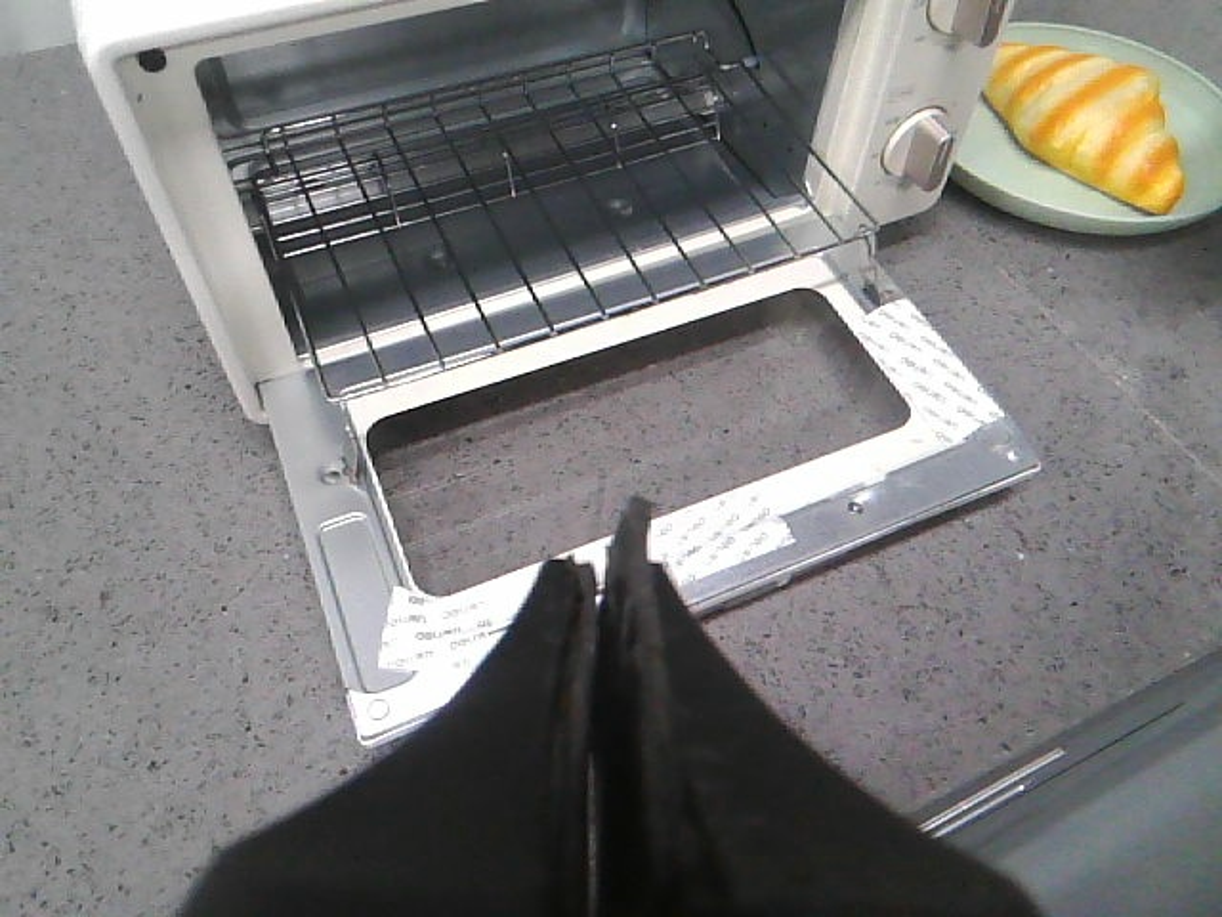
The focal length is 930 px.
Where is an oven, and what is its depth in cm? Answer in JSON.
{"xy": [455, 224], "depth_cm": 48.0}
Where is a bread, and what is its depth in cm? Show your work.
Pixel: (1083, 113)
Endpoints: (1066, 172), (1118, 63)
Span in the image = sqrt((1118 - 1066)**2 + (172 - 63)**2) = 121 px
Actual span ~ 6.7 cm
Distance from the camera = focal length * actual span / span in the image = 930 * 6.7 / 121 = 51.5 cm
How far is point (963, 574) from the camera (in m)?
0.39
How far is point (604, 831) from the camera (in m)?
0.10
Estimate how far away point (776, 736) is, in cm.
7.9
